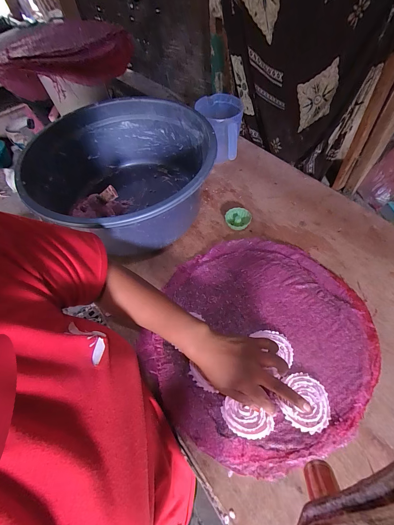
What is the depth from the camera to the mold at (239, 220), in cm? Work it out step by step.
Opposite edges: (224, 218), (251, 218)
True size across the view ~ 6.7 cm
Apparent size = 251 - 224 = 27 px
Focal length ~ 250 px
Distance from the camera = focal length * true size / apparent size = 250 * 6.7 / 27 = 62.0 cm
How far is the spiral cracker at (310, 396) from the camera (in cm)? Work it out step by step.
Opposite edges: (302, 372), (302, 432)
True size across the view ~ 9.4 cm
Apparent size = 432 - 372 = 60 px
Distance from the camera = focal length * true size / apparent size = 250 * 9.4 / 60 = 39.2 cm
